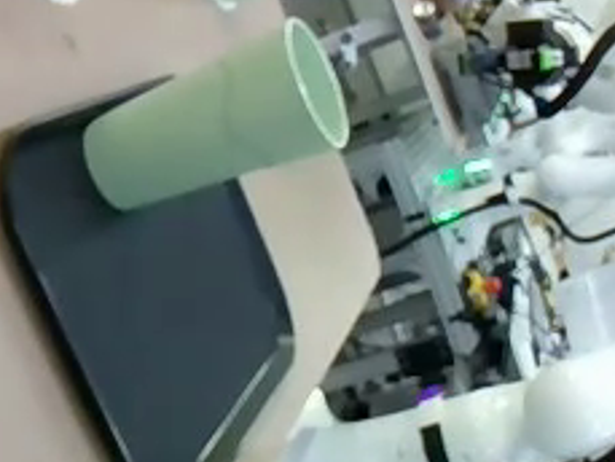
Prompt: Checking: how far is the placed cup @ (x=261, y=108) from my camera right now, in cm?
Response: About 56.7 cm

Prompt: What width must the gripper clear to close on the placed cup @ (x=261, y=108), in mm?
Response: About 71 mm

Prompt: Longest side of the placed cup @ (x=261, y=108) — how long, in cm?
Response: About 17.3 cm

